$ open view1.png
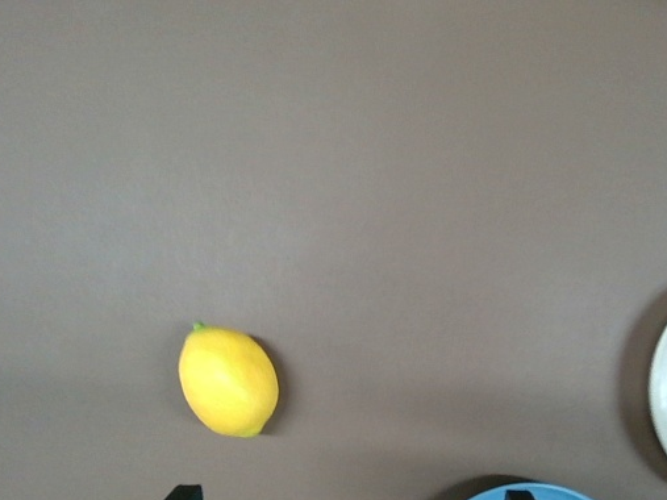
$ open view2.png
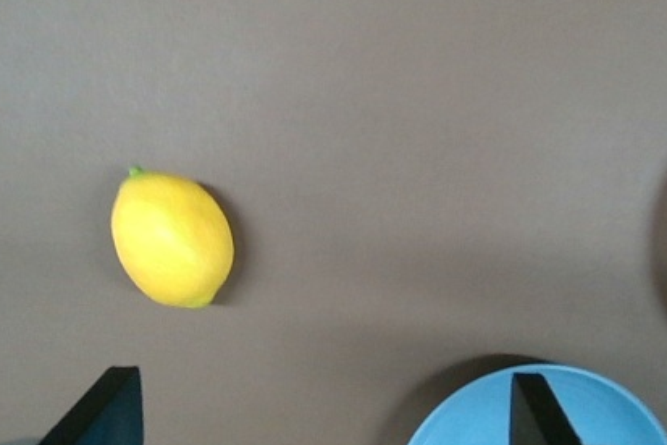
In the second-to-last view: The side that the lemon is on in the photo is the left.
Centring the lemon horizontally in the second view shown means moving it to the right.
